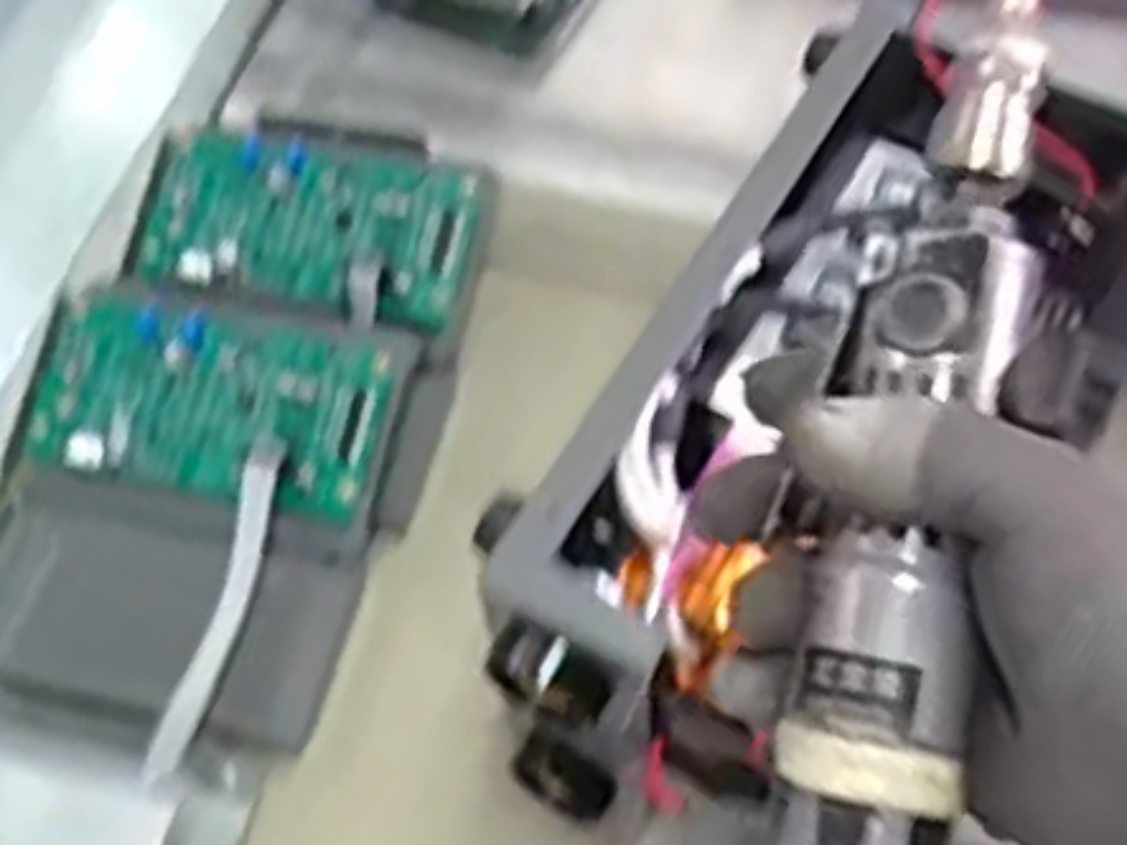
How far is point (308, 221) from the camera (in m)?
0.67
